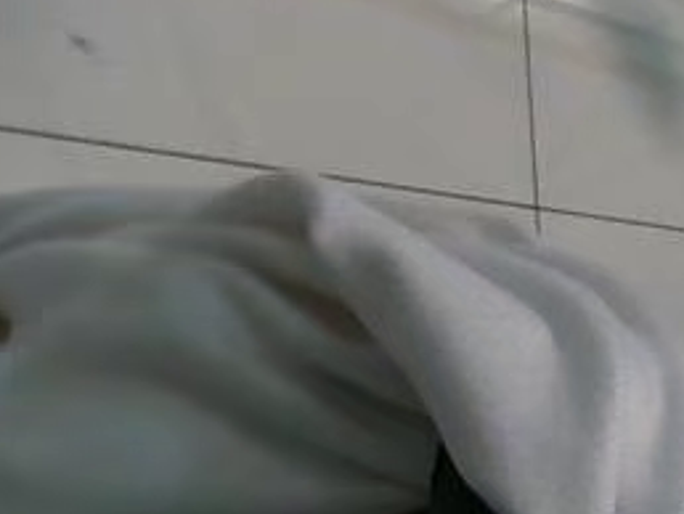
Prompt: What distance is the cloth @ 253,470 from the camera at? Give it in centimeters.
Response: 10.9 cm

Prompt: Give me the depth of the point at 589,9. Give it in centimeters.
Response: 108.0 cm

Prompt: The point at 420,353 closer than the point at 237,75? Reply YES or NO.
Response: YES

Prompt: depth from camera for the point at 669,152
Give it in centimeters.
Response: 112.1 cm

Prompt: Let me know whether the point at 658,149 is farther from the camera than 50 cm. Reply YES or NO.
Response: YES

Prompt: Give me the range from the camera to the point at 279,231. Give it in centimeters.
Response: 12.2 cm

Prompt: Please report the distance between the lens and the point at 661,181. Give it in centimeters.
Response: 110.7 cm

